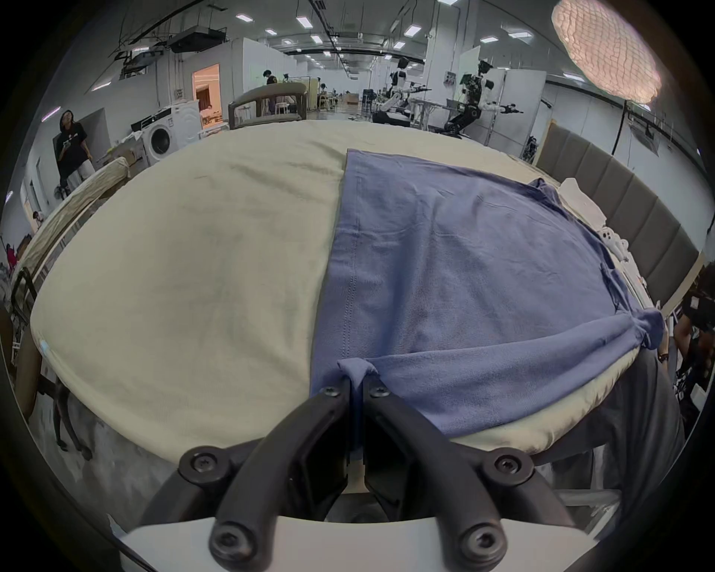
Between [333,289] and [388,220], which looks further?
[388,220]

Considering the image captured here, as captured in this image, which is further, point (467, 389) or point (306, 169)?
point (306, 169)

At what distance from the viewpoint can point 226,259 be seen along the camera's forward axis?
0.521 ft

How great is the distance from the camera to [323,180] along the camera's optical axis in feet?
0.871

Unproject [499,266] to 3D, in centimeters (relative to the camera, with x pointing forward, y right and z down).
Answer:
(17.9, 14.0, -2.0)

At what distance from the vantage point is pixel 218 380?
0.099m

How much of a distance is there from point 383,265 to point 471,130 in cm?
459.3

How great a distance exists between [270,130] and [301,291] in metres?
0.782

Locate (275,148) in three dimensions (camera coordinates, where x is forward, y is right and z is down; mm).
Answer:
(392, -189, -317)

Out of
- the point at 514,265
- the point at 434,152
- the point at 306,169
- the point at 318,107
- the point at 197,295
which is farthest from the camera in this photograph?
the point at 318,107

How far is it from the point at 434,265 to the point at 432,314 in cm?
4.7

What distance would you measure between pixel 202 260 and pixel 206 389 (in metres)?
0.117

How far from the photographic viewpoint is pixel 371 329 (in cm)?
12.9

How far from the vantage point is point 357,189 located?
0.246 meters

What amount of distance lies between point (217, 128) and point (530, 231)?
2.293m

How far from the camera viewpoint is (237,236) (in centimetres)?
17.9

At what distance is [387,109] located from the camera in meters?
3.033

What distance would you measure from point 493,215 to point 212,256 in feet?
1.097

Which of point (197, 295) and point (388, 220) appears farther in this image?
point (388, 220)

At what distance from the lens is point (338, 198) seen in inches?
9.22

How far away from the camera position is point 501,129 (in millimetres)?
2150

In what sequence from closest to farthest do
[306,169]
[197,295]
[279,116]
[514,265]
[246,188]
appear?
[197,295], [514,265], [246,188], [306,169], [279,116]

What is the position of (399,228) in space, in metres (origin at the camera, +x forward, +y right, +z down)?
(0.200, 0.040, -0.057)
